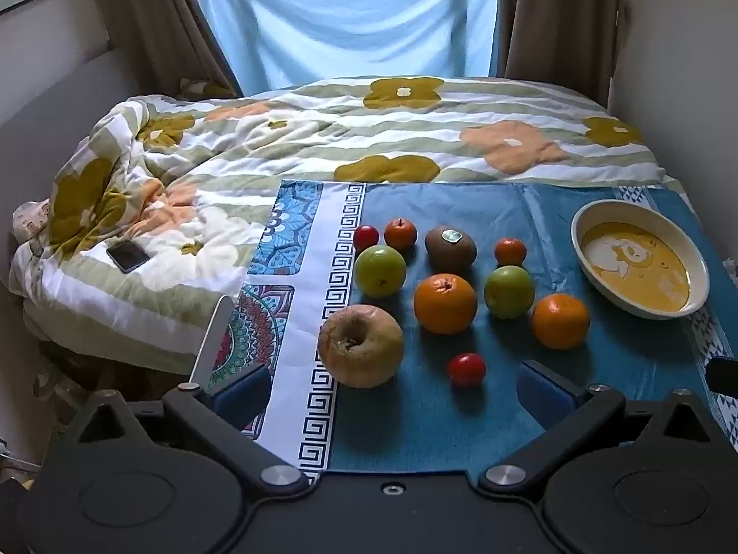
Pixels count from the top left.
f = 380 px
**Question:** Turning the picture 90 degrees clockwise into portrait, which half would hold the phone, the top or bottom?
**Answer:** Top

**Question:** Suppose the phone leans over sideways onto the kiwi. Which side of the phone should be propped, left or right, camera's view?
**Answer:** Right

**Question:** Raising the minimum range of a depth filter until one of the phone or the wrinkled yellow apple is dropped, which goes first?
**Answer:** The wrinkled yellow apple

**Question:** Of the statements the phone is nearer or the wrinkled yellow apple is nearer, regarding closeness to the lens, which one is an error?
**Answer:** The phone is nearer

